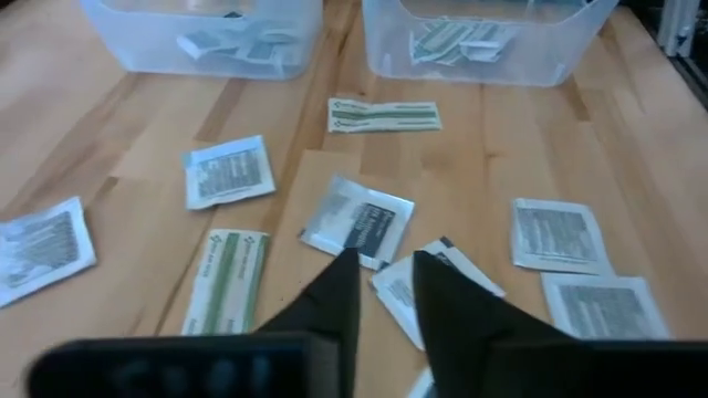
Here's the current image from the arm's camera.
[request] With x set to the square packet near (360, 220)'s center column, would img[:, x:] contain the green strip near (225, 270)'s center?
[reply] No
[request] For a person standing where the camera is and facing the same way, which hand, left or right, is nearer to the green strip?
[reply] Left
